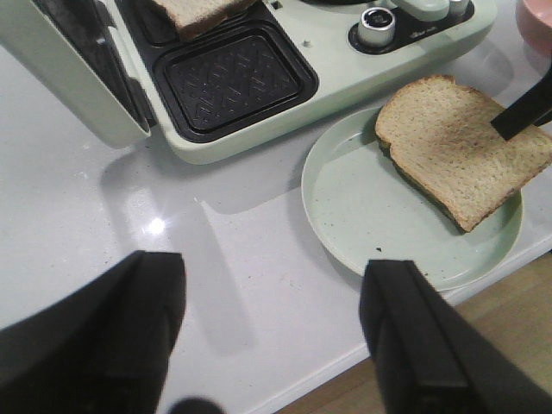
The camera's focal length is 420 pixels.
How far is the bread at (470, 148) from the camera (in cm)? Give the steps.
Real span ≈ 13.7 cm
Edge pixels: (404, 86), (516, 192)
Span in the image = √((516 - 404)² + (192 - 86)²) = 154 px
Distance from the camera = focal length · real span / span in the image = 420 · 13.7 / 154 = 37.4 cm
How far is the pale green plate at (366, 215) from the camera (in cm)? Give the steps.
Real span ≈ 17.7 cm
Edge pixels: (308, 156), (493, 266)
Span in the image = √((493 - 308)² + (266 - 156)²) = 215 px
Distance from the camera = focal length · real span / span in the image = 420 · 17.7 / 215 = 34.6 cm
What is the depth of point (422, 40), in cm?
40.2
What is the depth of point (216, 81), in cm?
39.6
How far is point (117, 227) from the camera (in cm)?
38.6
